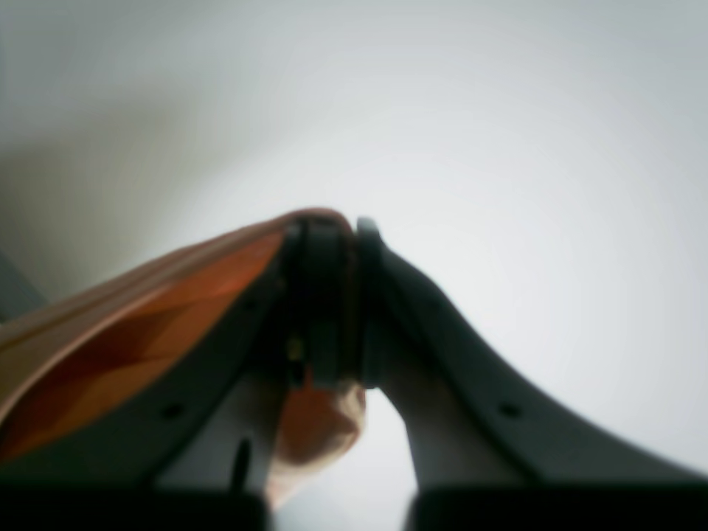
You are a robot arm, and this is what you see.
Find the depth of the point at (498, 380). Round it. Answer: About 0.07 m
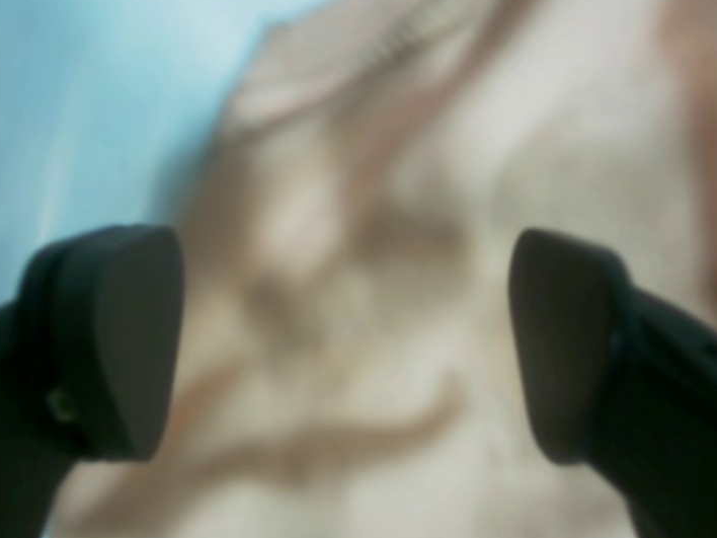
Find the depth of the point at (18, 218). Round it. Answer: About 0.16 m
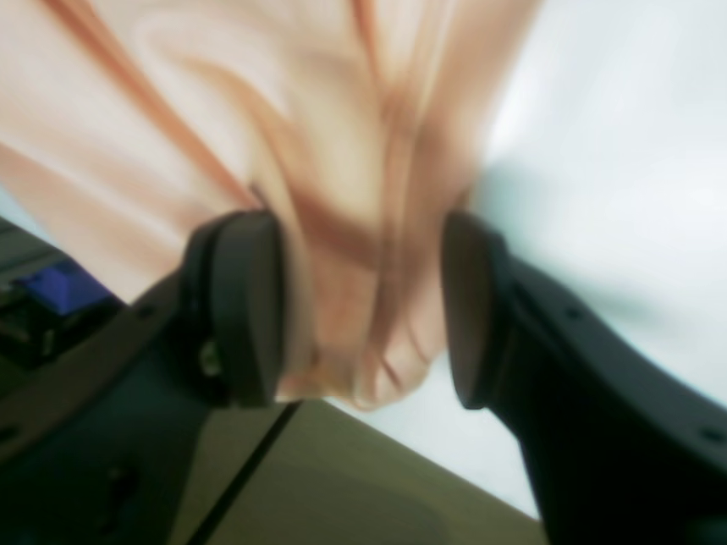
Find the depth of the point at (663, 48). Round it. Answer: About 0.10 m
